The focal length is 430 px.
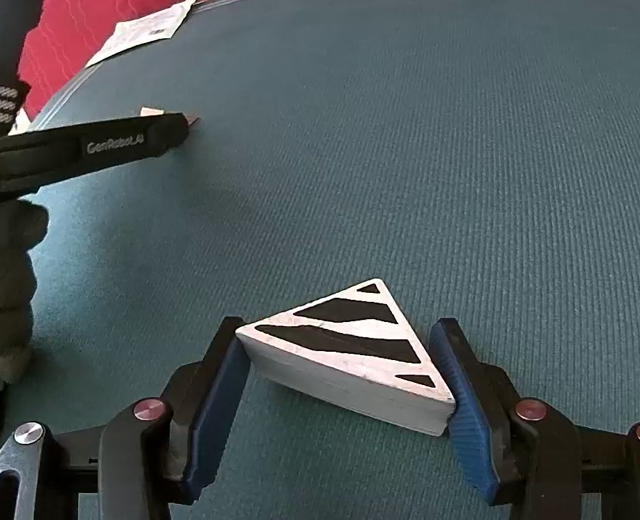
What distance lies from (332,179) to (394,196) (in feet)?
0.102

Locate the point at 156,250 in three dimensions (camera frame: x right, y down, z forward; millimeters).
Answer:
(-77, -3, 193)

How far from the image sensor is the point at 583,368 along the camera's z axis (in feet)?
0.351

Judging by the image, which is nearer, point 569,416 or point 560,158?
point 569,416

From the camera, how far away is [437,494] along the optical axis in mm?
101

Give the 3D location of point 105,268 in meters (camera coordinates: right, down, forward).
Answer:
(-0.108, 0.006, 0.197)

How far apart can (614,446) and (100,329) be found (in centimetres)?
19.1

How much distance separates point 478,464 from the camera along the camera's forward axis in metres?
0.074

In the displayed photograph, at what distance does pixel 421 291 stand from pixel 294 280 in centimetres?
4.7

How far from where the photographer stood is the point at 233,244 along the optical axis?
0.180 metres

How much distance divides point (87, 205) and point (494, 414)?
0.818 feet

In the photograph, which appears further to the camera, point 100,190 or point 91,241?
point 100,190

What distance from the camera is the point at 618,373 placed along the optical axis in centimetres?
10.2

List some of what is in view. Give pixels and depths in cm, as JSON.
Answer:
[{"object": "striped triangular block", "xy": [357, 345], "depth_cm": 10.3}]

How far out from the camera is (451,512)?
97mm

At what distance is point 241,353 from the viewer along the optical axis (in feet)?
0.363

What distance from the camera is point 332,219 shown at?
172 mm

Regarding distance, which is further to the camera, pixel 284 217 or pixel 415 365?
pixel 284 217
